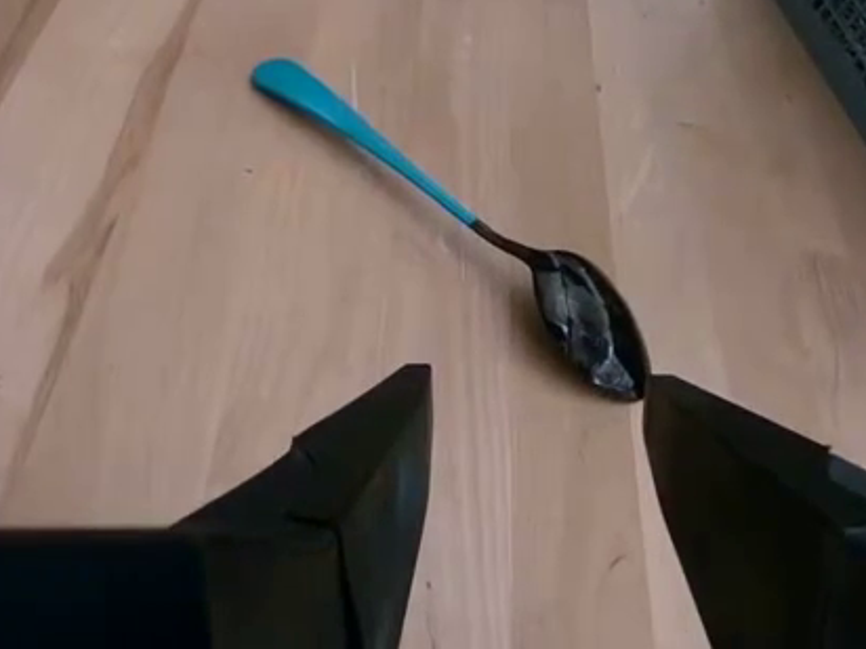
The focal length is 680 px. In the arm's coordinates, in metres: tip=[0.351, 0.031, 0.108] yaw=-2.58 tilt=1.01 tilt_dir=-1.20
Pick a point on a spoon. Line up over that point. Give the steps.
Spoon: pixel (465, 219)
Going straight down, the gripper lands at: (401, 555)
Gap right in the image ≈ 0.012 m
Gap up in the image ≈ 0.117 m
Image right, in the arm's axes = (cos(yaw), sin(yaw)) = (cos(-2.58), sin(-2.58)) = (-0.846, -0.533)
Image up, in the arm's axes = (-sin(yaw), cos(yaw)) = (0.533, -0.846)
Move = gap right × image right + gap up × image up = 0.012 × (-0.846, -0.533) + 0.117 × (0.533, -0.846) = (0.052, -0.105) m
Target = tip + move = (0.351, 0.031) + (0.052, -0.105) = (0.403, -0.074) m
Distance to move = √(0.052² + (-0.105)²) = 0.117 m
Lined up before moving (within 0.02 m)? 0.117 ≥ 0.02, so no
